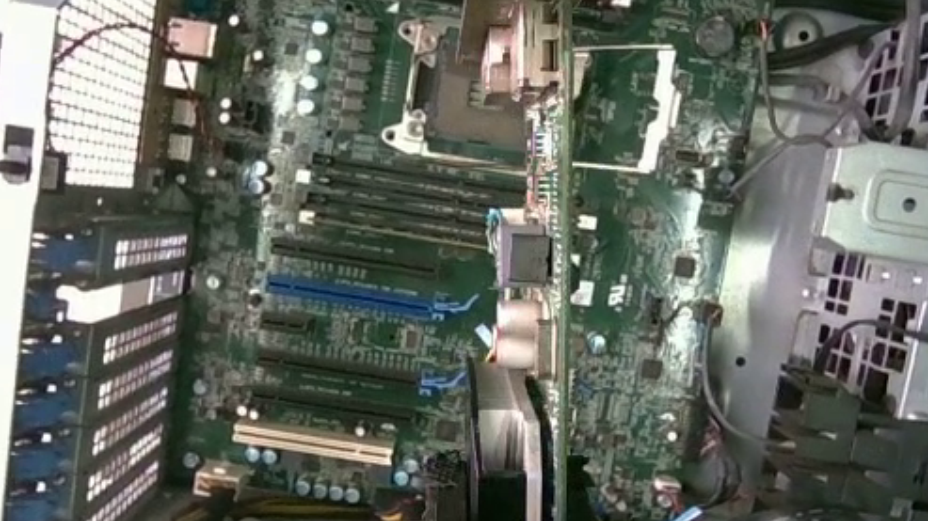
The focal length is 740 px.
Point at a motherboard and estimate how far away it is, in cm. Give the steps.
Pixel: (347, 160)
Opposite edges: (171, 176), (721, 264)
Span in pixels = sqrt((721 - 171)^2 + (264 - 176)^2) = 557 px
True span ≈ 29.7 cm
Distance = focal length * true span / span in pixels = 740 * 29.7 / 557 = 39.5 cm
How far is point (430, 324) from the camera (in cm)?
40.3
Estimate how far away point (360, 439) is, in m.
0.400
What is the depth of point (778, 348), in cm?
42.3
